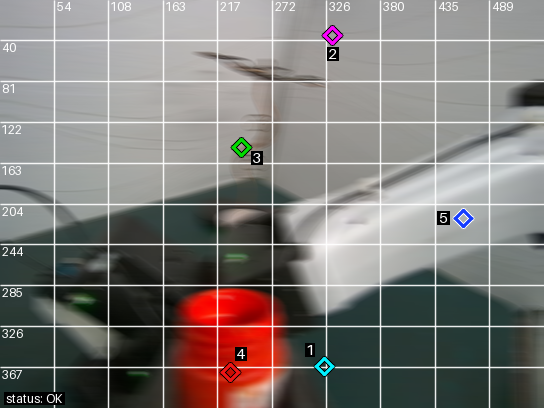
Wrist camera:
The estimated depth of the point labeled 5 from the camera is 165 mm.
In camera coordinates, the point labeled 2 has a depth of 740 mm.
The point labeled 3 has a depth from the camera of 836 mm.
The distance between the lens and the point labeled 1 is 376 mm.
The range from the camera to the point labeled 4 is 67 mm.
